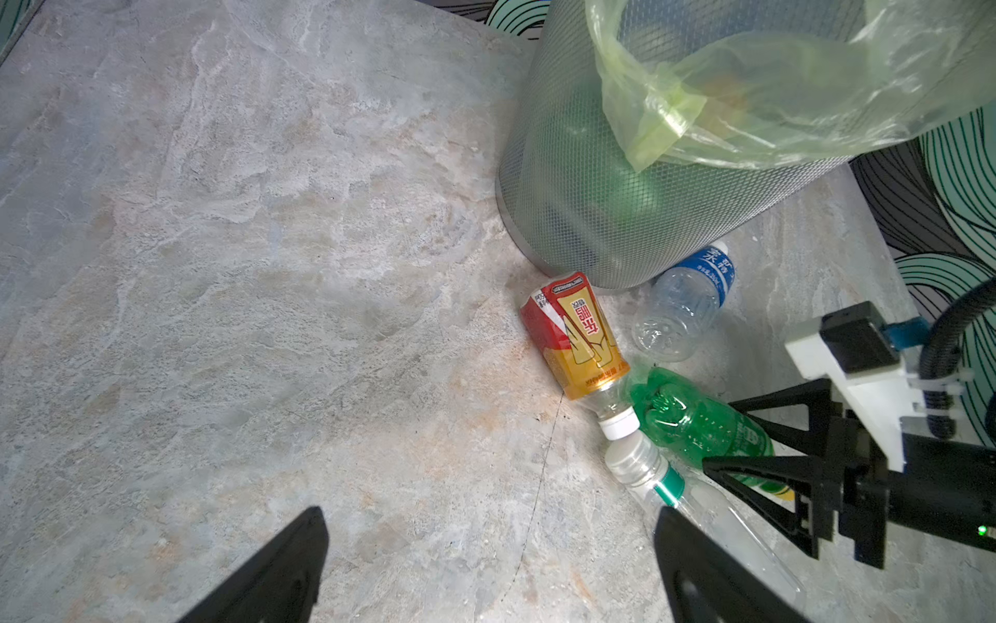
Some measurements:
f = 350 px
Should someone push the white cap near (620, 424) leftward, as the camera sees it, to bring it within the gripper's reach?
(A) yes
(B) no

A

In an unaltered print of this photo, which half, right or left, should you tell a friend to check for the green bottle near (693, 424)?
(A) right
(B) left

A

